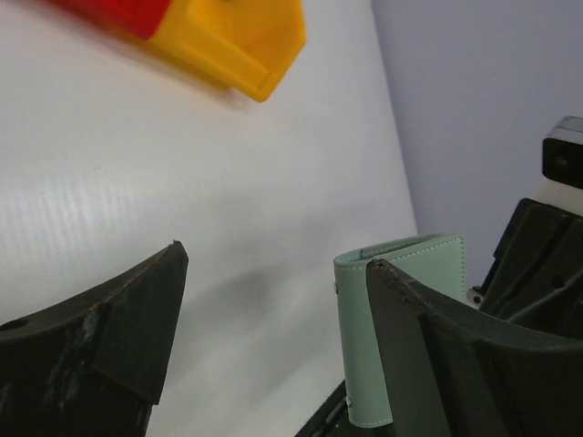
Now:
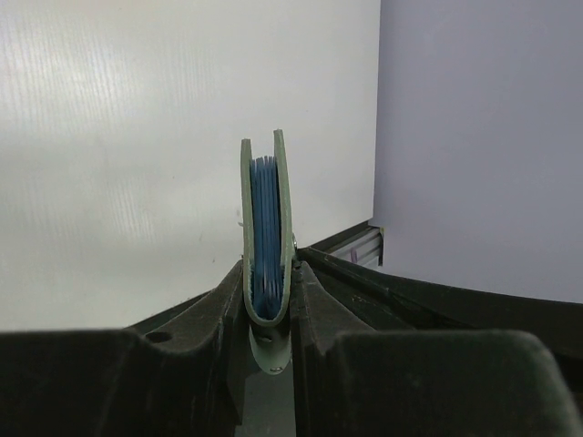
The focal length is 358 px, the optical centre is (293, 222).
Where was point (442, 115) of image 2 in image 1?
[469, 177]
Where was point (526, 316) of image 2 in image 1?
moved
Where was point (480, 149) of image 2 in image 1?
[515, 199]
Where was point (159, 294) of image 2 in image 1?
[308, 396]
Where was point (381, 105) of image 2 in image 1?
[408, 179]
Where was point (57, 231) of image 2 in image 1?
[234, 343]
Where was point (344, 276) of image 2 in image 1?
moved
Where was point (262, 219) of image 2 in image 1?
moved
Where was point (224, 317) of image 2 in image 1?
on the gripper
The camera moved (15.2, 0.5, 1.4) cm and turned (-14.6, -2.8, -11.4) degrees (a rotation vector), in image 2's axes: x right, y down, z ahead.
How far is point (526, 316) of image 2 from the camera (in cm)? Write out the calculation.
Match in image 1: it moved, so can't triangulate
Estimated depth ≈ 12.8 cm
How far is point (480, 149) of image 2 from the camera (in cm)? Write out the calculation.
Match in image 1: (515, 199)
Lens distortion: small
Corrected for the turn = (515, 199) rotated by (14.6, 2.8, 11.4) degrees = (558, 153)
Parallax in x = 558 − 480 = 78 px
Pixels from centre = 558 − 293 = 265 px
Depth = (focal length × move right − pixels from centre × move ahead) ÷ parallax = (358 × 15.2 − 265 × 1.4) ÷ 78 = (5441.6 − 371) ÷ 78 = 5070.6 ÷ 78 = 65.0 cm
